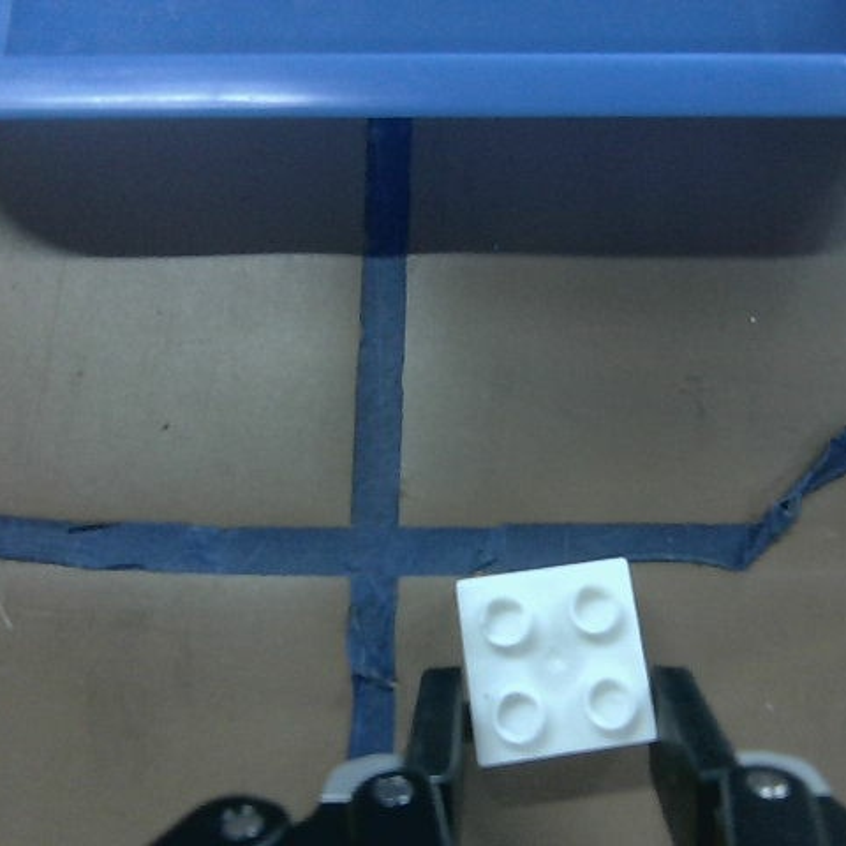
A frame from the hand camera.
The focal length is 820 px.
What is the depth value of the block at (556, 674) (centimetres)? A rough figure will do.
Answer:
15 centimetres
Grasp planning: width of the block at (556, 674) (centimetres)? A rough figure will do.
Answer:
3 centimetres
